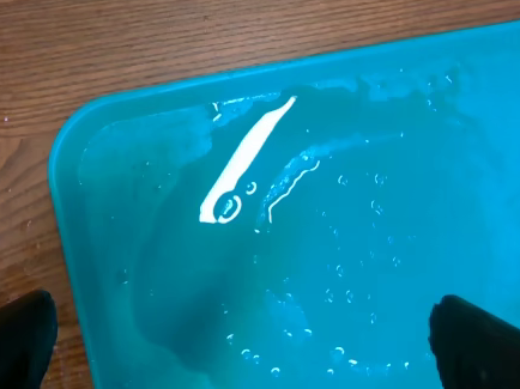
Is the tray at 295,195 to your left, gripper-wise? No
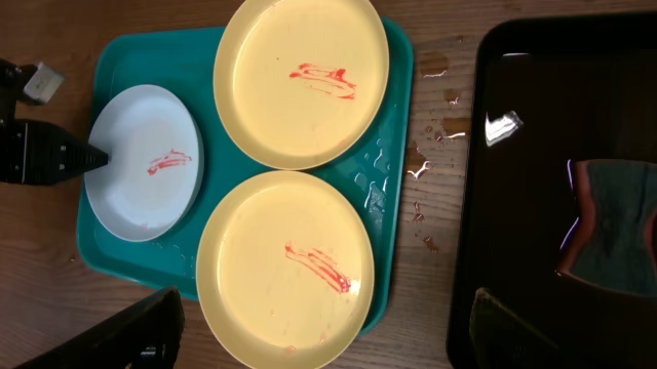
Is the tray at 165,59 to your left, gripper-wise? Yes
